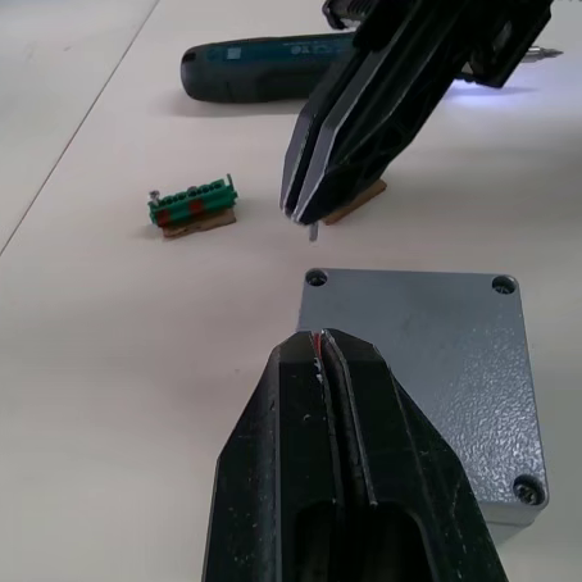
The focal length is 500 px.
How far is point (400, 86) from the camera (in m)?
0.138
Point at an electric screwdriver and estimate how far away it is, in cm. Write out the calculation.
Pixel: (268, 64)
Edges: (265, 39), (270, 101)
Span in pixels = √((270 − 265)² + (101 − 39)²) = 62 px
True span ≈ 3.8 cm
Distance from the camera = focal length × true span ÷ span in pixels = 500 × 3.8 ÷ 62 = 30.6 cm
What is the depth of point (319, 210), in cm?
15.6
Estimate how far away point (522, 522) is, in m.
0.138
